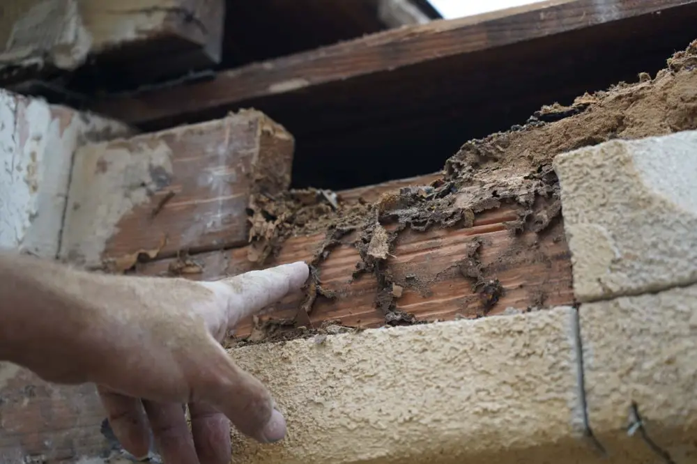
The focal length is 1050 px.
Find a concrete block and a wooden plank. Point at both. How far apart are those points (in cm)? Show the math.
Concrete block: pixel (426, 393), depth: about 72.2 cm
Wooden plank: pixel (412, 269), depth: about 80.9 cm
Difference in the image plane: about 8.3 cm
Depth difference = 80.9 - 72.2 = 8.7 cm
Distance = sqrt(difference in the image plane^2 + depth difference^2) = sqrt(8.3^2 + 8.7^2) = 12.0 cm
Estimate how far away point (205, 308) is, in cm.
72.0
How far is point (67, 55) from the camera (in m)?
1.038
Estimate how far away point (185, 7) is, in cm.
102.0
